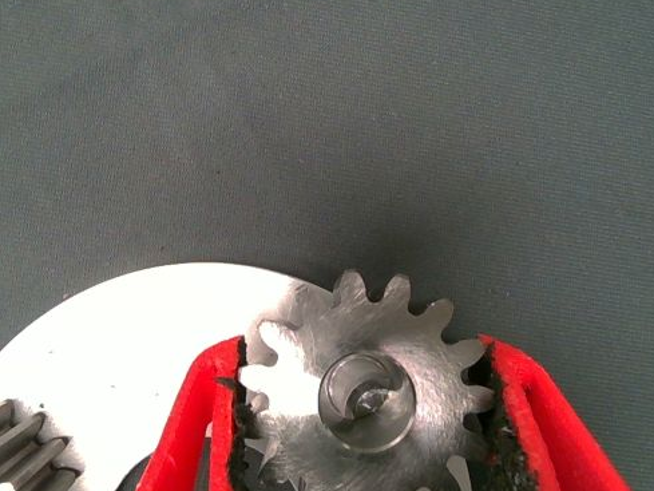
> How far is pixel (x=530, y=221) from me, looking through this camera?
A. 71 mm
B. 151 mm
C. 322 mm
B
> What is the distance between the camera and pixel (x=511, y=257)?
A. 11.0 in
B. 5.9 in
B
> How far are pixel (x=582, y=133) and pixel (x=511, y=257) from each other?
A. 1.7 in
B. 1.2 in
A
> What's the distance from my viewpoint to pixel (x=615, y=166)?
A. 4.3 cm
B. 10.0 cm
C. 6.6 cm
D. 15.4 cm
D
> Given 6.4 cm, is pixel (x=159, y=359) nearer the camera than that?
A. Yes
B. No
B
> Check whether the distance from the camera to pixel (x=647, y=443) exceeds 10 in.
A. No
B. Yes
A
